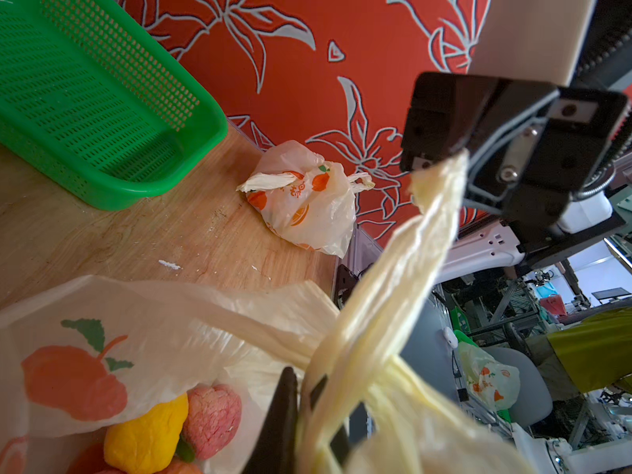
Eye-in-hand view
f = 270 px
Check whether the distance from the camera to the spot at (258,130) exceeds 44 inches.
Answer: no
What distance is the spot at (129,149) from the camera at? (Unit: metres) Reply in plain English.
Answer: Relative to the camera, the spot at (129,149) sits at a depth of 0.387 metres.
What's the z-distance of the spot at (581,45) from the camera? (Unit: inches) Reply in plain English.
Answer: From the viewpoint of this photo, the spot at (581,45) is 5.8 inches away.
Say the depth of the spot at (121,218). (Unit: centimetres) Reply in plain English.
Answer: Measured from the camera, the spot at (121,218) is 33.7 centimetres away.
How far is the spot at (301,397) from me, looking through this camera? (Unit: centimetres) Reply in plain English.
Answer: From the viewpoint of this photo, the spot at (301,397) is 8.6 centimetres away.
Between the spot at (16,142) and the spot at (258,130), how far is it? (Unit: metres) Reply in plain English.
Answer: From the spot at (258,130) to the spot at (16,142) it is 0.498 metres.
